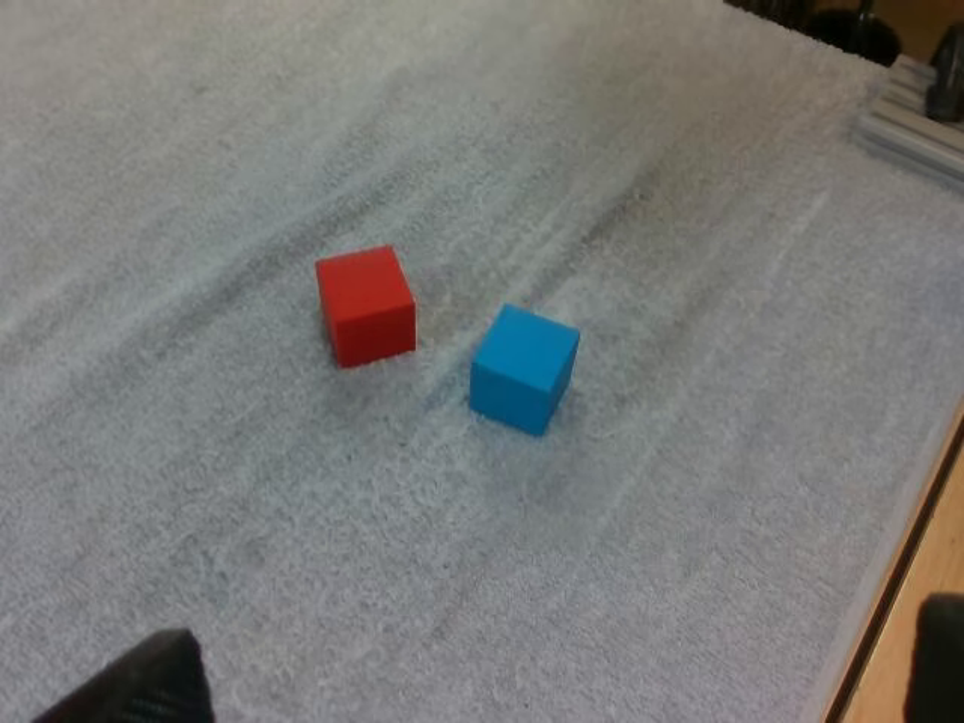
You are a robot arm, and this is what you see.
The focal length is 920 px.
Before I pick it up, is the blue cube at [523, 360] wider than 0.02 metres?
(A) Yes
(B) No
(A) Yes
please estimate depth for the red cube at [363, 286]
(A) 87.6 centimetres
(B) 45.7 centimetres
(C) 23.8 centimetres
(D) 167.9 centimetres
(B) 45.7 centimetres
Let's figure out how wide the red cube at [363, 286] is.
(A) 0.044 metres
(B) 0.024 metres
(A) 0.044 metres
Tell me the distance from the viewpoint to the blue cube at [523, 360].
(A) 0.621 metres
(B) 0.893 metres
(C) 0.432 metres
(C) 0.432 metres
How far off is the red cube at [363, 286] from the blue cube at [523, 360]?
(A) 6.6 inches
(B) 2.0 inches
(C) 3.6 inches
(C) 3.6 inches
